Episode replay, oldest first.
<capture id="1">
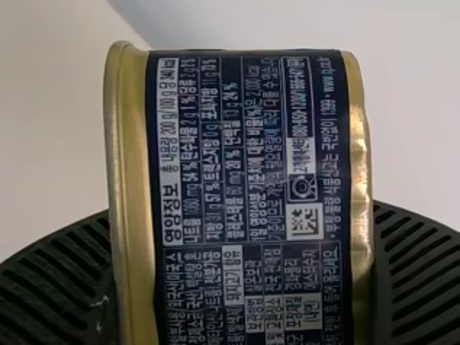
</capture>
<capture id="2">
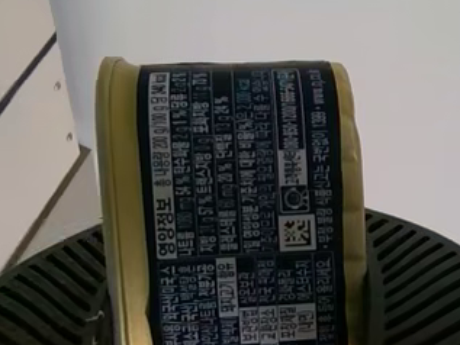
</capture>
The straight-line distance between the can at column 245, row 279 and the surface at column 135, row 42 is 71.3 cm.
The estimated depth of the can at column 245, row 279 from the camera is 10.3 cm.
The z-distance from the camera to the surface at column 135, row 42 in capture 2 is 77.9 cm.
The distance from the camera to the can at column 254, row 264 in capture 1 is 10.3 cm.
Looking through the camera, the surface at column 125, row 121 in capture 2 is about 10.3 cm away.
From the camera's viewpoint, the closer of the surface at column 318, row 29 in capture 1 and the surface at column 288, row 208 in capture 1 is the surface at column 288, row 208 in capture 1.
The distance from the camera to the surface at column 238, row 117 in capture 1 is 10.4 cm.
